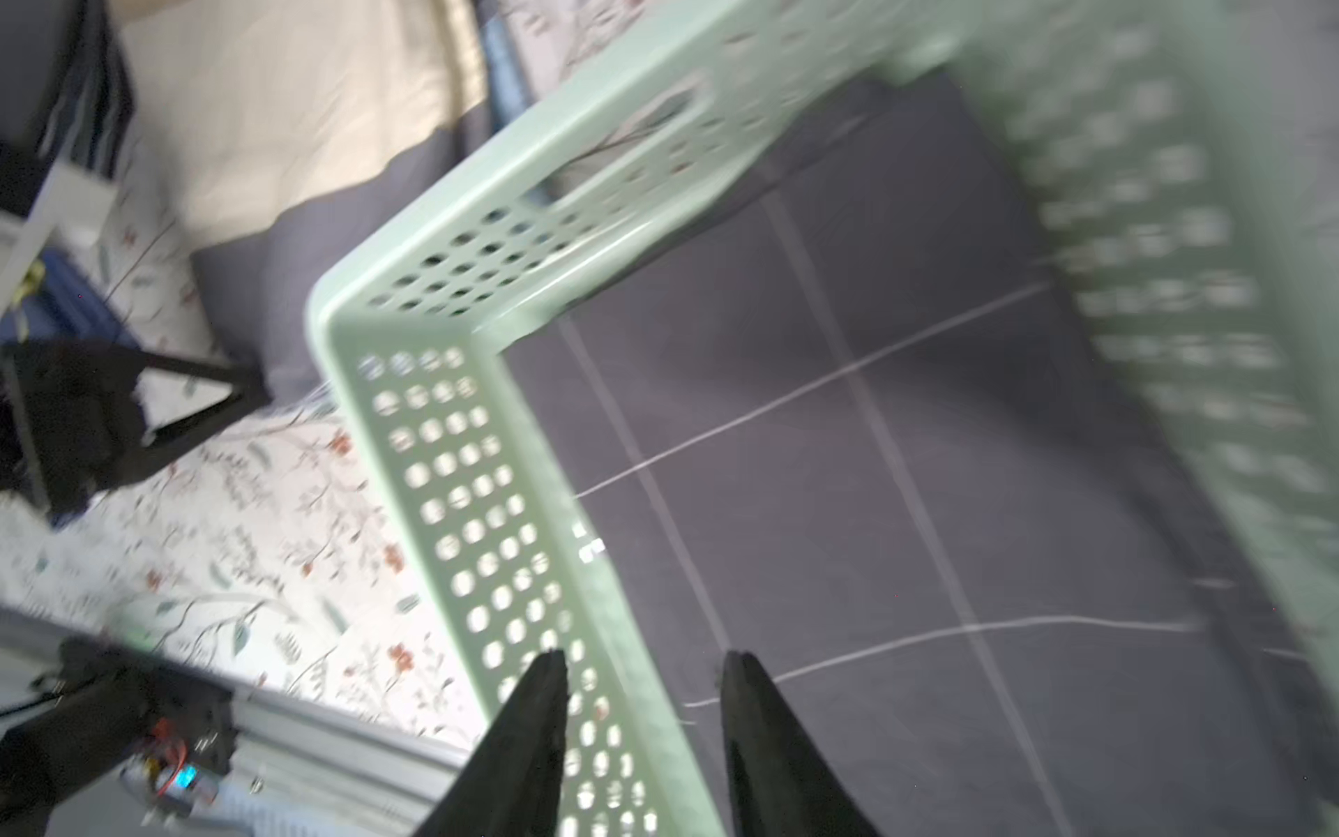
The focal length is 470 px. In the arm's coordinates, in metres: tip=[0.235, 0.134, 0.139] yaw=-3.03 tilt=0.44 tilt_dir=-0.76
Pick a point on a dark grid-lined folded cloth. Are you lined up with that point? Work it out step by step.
Dark grid-lined folded cloth: pixel (869, 471)
Spot straight below the gripper: (726, 515)
Error right in the image ≈ 0.050 m
Error up in the image ≈ 0.023 m
Image right, in the arm's axes = (cos(yaw), sin(yaw)) = (cos(-3.03), sin(-3.03)) = (-0.994, -0.111)
Image up, in the arm's axes = (-sin(yaw), cos(yaw)) = (0.111, -0.994)
Move = error right · image right + error up · image up = 0.050 · (-0.994, -0.111) + 0.023 · (0.111, -0.994) = (-0.047, -0.028) m
Goal = tip + move = (0.235, 0.134) + (-0.047, -0.028) = (0.188, 0.106) m
Length of the move = √((-0.047)² + (-0.028)²) = 0.055 m
Lined up (within 0.02 m)? 0.055 ≥ 0.02, so no
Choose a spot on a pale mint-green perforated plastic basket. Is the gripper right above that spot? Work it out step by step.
Pale mint-green perforated plastic basket: pixel (464, 508)
Spot straight below the gripper: (726, 515)
Error right in the image ≈ -0.109 m
Error up in the image ≈ -0.003 m
Image right, in the arm's axes = (cos(yaw), sin(yaw)) = (cos(-3.03), sin(-3.03)) = (-0.994, -0.111)
Image up, in the arm's axes = (-sin(yaw), cos(yaw)) = (0.111, -0.994)
Move = error right · image right + error up · image up = -0.109 · (-0.994, -0.111) + (-0.003) · (0.111, -0.994) = (0.108, 0.015) m
Goal = tip + move = (0.235, 0.134) + (0.108, 0.015) = (0.343, 0.149) m
Length of the move = √(0.108² + 0.015²) = 0.109 m
Lined up (within 0.02 m)? 0.109 ≥ 0.02, so no
